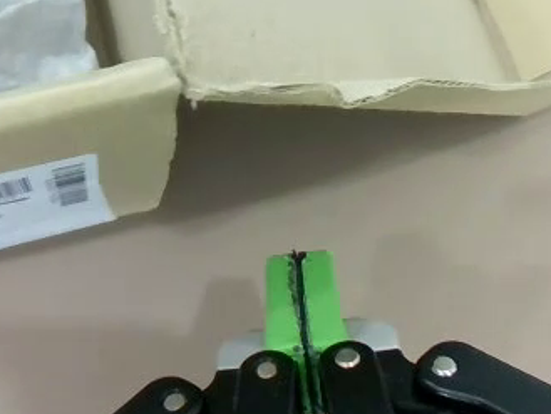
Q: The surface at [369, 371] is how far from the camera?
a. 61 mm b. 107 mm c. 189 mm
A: b. 107 mm
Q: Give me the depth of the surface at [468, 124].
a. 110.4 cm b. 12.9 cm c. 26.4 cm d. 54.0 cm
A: c. 26.4 cm
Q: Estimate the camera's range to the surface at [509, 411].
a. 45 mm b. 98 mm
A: b. 98 mm
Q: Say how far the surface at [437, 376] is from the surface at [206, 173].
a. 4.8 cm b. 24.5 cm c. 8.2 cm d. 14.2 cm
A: d. 14.2 cm
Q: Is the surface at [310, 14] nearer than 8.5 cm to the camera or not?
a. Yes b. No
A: b. No
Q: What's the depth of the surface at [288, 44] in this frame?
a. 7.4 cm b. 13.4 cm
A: b. 13.4 cm
